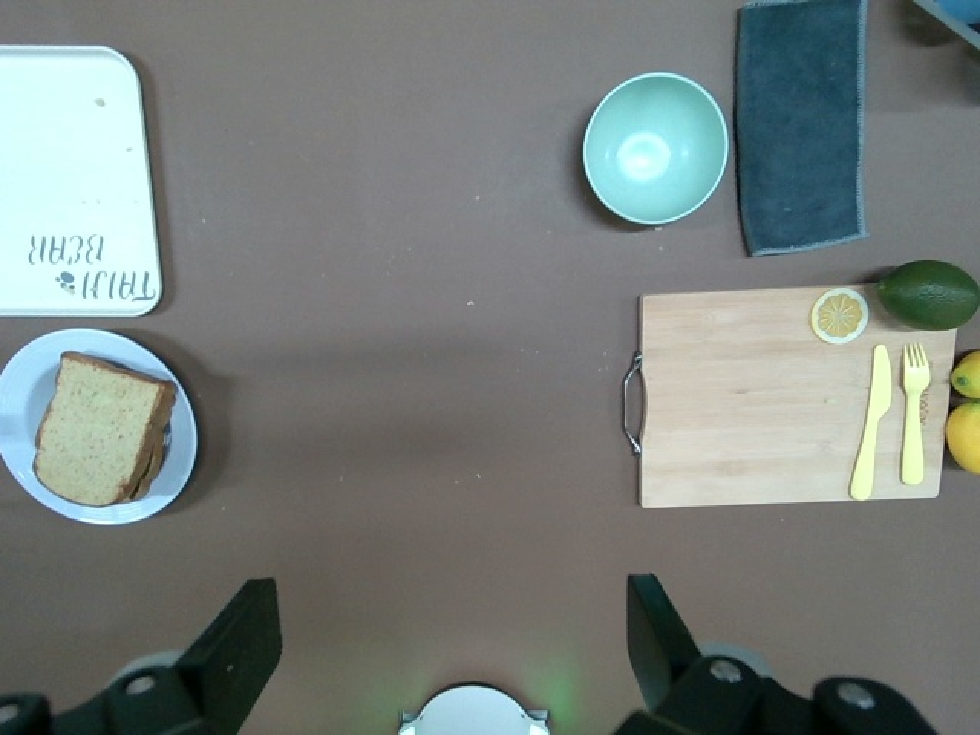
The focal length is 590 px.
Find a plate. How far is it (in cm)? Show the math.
Position in the image: (20, 401)
Edge pixels: (99, 329), (99, 524)
Apparent size = 524 − 329 = 195 px
Physical size ≈ 22.2 cm
Depth = focal length × physical size / apparent size = 590 × 22.2 / 195 = 67.2 cm
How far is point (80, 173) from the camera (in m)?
0.61
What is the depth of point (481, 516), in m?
0.68
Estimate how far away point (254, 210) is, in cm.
61.6
